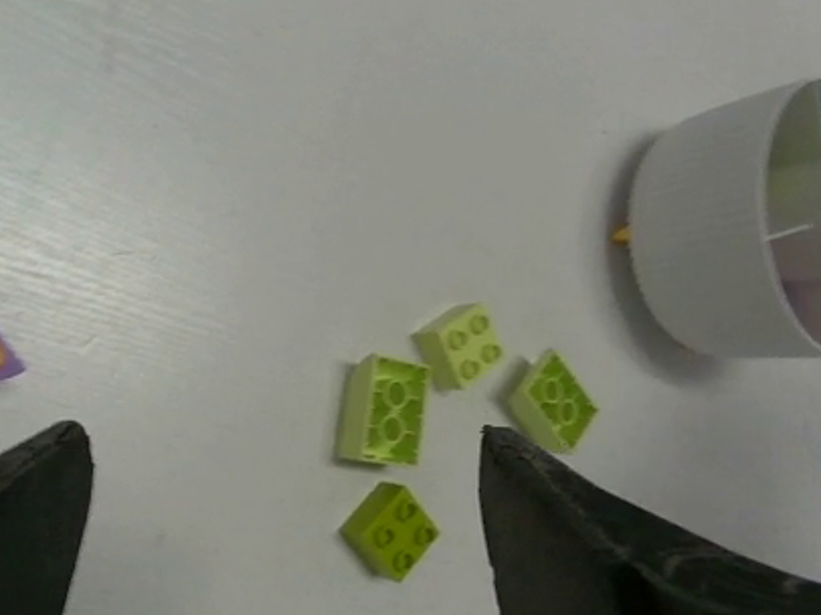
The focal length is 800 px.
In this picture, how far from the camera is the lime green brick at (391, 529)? 35.4 centimeters
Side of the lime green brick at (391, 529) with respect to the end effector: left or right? right
